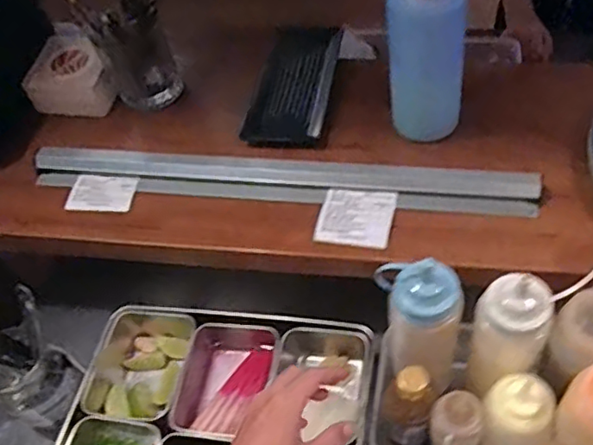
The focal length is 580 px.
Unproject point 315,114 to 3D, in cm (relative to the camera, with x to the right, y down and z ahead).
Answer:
(2.6, -13.4, 75.0)

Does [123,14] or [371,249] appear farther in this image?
[123,14]

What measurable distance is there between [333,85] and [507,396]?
18.12 inches

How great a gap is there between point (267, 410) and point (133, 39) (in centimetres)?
50.6

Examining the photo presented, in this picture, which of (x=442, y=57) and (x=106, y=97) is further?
(x=106, y=97)

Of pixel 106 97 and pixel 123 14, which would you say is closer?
pixel 123 14

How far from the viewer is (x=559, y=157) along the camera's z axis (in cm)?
63.8

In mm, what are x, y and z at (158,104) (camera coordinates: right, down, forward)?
(-186, -159, 853)

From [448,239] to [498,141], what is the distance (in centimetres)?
15.3

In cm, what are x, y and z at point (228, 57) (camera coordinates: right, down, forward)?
(-15.4, -38.5, 145.6)

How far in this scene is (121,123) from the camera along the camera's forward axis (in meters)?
0.846

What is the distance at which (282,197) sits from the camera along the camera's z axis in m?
0.682

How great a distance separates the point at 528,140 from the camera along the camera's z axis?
2.199 ft

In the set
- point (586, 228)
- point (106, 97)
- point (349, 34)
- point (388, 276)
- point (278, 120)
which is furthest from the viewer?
point (349, 34)

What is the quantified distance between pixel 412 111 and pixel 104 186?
1.249 feet

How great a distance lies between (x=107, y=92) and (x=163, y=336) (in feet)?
1.079

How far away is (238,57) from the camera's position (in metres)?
1.476

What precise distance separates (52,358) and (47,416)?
0.073 m

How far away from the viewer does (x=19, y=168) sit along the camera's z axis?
2.622 ft

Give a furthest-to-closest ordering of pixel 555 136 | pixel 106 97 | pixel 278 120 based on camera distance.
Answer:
pixel 106 97 > pixel 278 120 > pixel 555 136

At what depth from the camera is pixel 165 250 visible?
69.0cm

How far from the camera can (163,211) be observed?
710 mm

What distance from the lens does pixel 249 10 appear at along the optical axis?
1.737m
